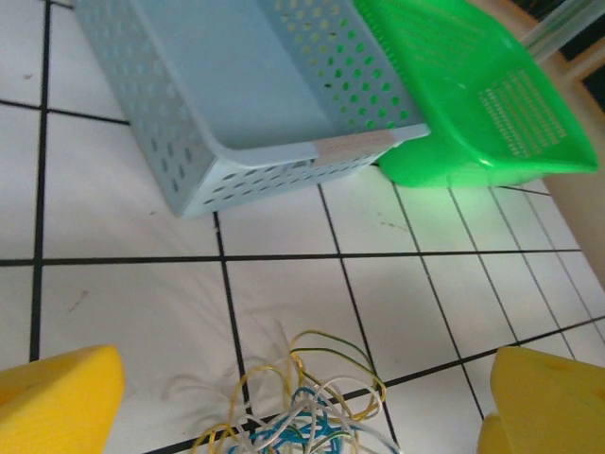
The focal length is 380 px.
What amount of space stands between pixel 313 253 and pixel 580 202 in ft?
1.919

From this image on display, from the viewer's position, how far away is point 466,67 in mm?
581

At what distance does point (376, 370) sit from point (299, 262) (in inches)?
3.74

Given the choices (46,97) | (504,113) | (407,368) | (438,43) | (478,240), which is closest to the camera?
(46,97)

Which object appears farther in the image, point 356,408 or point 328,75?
point 328,75

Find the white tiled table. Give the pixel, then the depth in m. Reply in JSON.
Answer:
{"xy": [124, 313], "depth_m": 0.198}

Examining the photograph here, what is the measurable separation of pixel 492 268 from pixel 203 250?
0.329 m

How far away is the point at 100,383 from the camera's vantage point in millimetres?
85

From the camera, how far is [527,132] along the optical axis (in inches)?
21.78

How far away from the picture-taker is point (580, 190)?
633mm

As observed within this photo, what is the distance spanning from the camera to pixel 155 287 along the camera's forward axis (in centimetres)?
21.3

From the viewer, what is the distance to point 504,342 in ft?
1.190

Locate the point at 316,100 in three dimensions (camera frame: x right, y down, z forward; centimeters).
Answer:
(1.6, -12.8, 37.4)

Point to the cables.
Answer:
[301,416]

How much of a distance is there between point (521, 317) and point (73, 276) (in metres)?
0.418

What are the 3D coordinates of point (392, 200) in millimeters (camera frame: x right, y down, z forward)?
(91, -28, 371)

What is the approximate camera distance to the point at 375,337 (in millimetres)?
281

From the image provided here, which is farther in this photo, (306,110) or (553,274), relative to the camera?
(553,274)

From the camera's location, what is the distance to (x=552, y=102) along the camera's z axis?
1.741 feet
